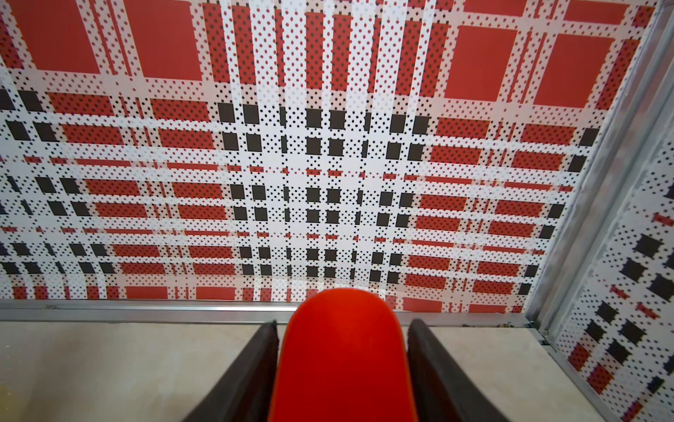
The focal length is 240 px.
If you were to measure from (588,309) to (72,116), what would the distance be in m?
0.753

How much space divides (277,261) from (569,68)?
469 millimetres

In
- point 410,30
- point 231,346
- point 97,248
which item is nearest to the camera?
point 410,30

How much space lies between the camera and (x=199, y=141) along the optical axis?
31.6 centimetres

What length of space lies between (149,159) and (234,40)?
7.48 inches

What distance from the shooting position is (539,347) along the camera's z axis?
0.340 meters

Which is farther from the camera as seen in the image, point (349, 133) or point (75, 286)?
point (75, 286)

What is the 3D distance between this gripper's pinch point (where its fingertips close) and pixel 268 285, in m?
0.352

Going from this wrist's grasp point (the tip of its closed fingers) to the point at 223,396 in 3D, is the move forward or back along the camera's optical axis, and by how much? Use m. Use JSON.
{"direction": "back", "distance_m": 0.034}

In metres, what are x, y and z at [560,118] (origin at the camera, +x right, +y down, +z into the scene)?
(0.290, -0.109, 0.309)

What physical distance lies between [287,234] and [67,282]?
0.382 metres

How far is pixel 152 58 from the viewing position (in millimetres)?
273

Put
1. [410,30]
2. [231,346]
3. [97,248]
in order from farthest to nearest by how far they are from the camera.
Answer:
[97,248] → [231,346] → [410,30]

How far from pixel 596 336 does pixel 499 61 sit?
38.6 centimetres

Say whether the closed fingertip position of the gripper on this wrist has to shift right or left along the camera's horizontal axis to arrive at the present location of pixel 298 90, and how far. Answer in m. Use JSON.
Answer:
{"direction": "left", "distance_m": 0.051}

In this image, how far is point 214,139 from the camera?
0.315 m

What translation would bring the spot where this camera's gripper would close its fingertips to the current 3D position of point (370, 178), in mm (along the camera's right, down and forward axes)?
(45, -90, 248)

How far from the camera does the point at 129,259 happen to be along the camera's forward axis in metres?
0.387

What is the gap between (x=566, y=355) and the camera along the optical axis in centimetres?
37.7

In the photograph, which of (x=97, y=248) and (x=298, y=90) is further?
(x=97, y=248)

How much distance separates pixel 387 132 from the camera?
1.040ft

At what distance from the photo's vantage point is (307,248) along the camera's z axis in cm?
39.1

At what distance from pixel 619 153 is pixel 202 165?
0.554 m

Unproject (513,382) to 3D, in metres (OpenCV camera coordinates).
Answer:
(0.217, 0.203, 0.293)

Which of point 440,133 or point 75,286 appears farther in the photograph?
point 75,286

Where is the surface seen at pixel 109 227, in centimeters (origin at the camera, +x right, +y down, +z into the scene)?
(-35.3, 2.8, 36.0)

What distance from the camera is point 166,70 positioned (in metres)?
0.279
